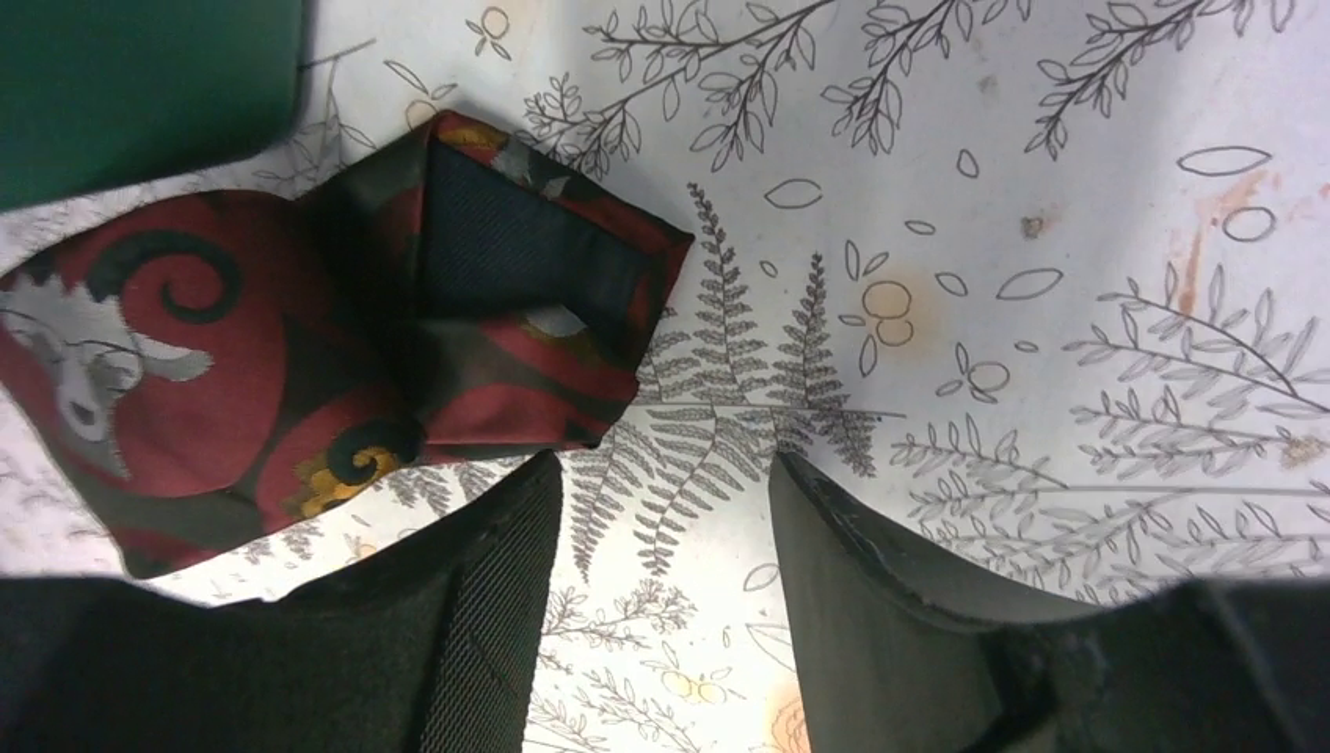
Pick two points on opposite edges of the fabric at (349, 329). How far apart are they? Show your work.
Actual size ≈ 13.9 cm
Opposite edges: (32, 423), (679, 232)
Size in the image = √((679 − 32)² + (423 − 232)²) = 675 px
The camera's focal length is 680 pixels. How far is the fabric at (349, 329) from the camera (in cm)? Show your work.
Distance from the camera = focal length × actual size ÷ size in the image = 680 × 13.9 ÷ 675 = 14.0 cm
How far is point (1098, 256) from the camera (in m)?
0.12
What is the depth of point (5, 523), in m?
0.29
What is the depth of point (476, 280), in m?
0.14
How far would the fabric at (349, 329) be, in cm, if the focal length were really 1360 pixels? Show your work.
Distance from the camera = focal length × actual size ÷ size in the image = 1360 × 13.9 ÷ 675 = 28.0 cm
